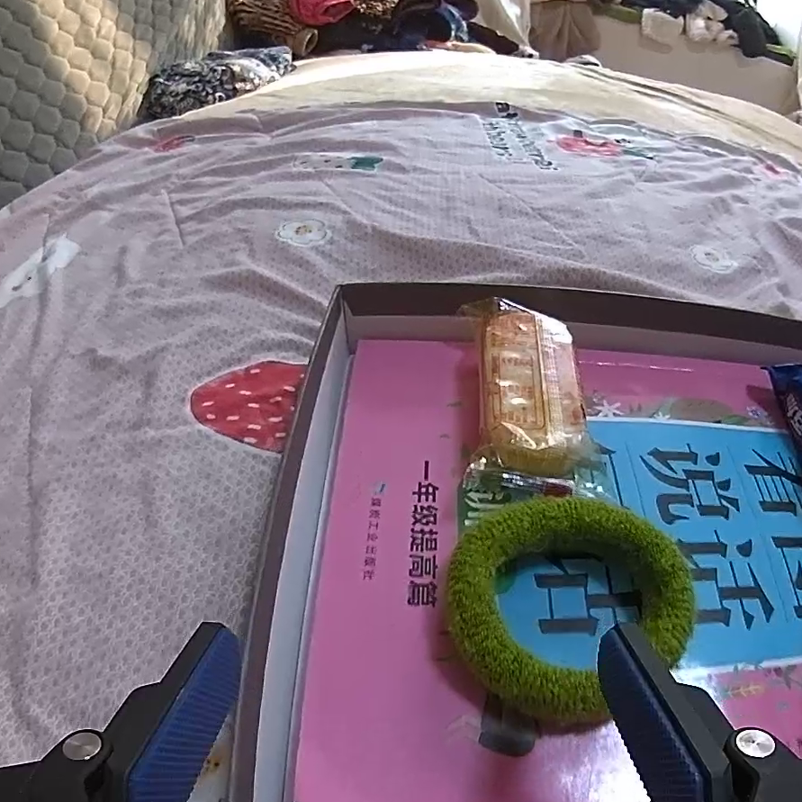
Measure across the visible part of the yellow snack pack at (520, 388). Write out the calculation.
Actual size ≈ 3.8 cm
Opposite edges: (481, 391), (579, 384)
Size in pixels = √((579 − 481)² + (391 − 384)²) = 98 px
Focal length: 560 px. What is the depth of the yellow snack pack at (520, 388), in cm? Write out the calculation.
Distance = focal length × actual size / size in pixels = 560 × 3.8 / 98 = 21.7 cm
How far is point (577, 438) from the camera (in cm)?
19.1
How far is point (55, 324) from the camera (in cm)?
27.7
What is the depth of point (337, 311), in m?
0.237
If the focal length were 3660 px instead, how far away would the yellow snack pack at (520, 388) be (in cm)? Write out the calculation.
Distance = focal length × actual size / size in pixels = 3660 × 3.8 / 98 = 141.9 cm
